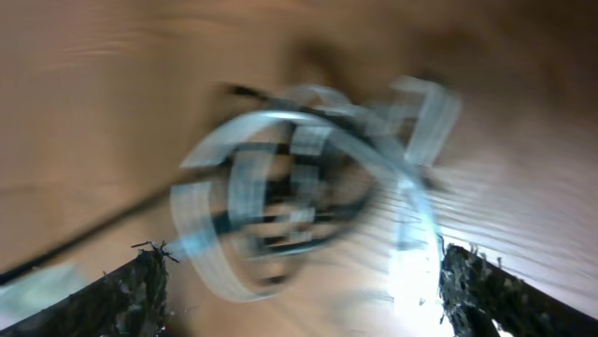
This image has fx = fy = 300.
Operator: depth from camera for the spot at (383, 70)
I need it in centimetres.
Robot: 18
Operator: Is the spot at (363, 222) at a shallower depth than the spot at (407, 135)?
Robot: No.
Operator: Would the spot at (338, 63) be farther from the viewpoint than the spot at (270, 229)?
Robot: No.
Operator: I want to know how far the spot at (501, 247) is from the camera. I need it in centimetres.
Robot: 15
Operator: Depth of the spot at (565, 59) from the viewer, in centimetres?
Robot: 13
